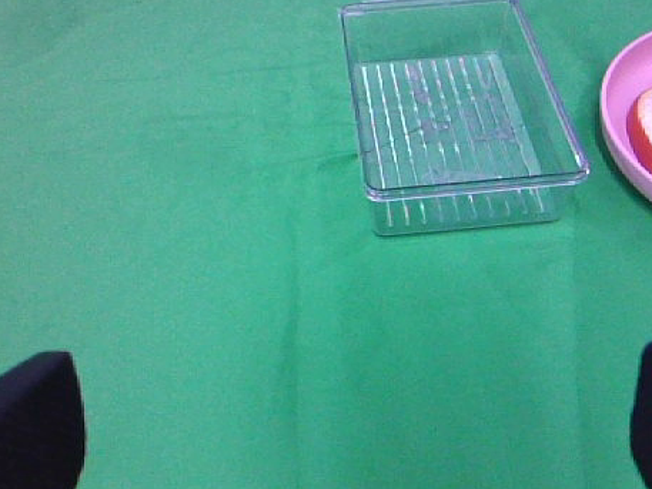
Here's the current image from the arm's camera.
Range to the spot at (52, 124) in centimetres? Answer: 52.5 cm.
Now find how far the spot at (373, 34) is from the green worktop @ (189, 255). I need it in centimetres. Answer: 22.4 cm.
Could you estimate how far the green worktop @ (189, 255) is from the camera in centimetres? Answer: 44.6 cm.
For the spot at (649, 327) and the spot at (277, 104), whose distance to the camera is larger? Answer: The spot at (277, 104).
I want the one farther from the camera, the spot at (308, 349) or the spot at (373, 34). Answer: The spot at (373, 34).
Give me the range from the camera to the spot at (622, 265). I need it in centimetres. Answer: 42.4 cm.
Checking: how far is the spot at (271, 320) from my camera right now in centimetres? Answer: 41.5 cm.
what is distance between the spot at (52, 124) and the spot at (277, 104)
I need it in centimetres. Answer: 16.5 cm.
